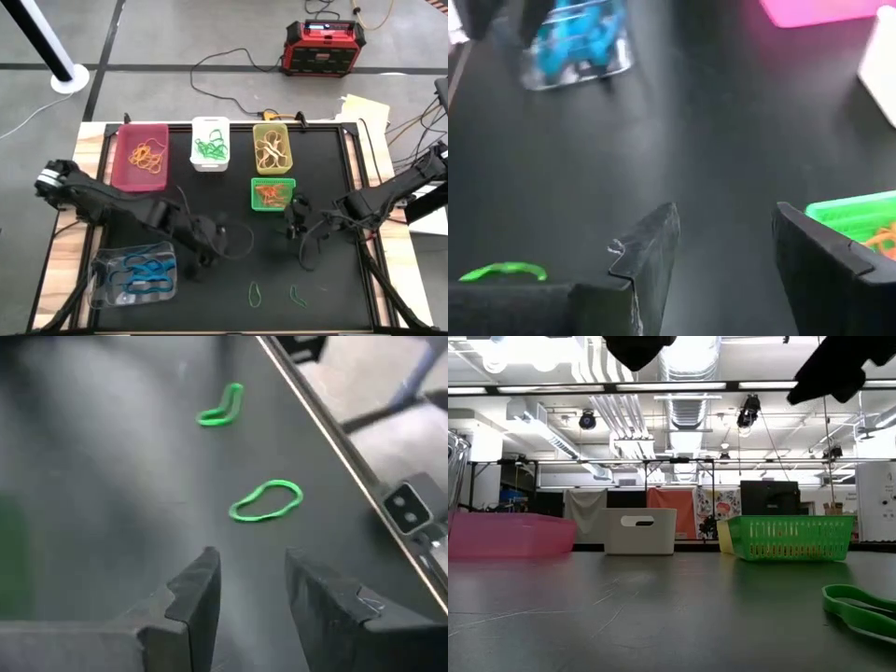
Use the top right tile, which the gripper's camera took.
Question: how much do i slide the jaws over and up or down so they're lined up on the green basket at (886, 222)
Measure in inches.
Answer: Right: 6.0 inches, then down: 3.2 inches.

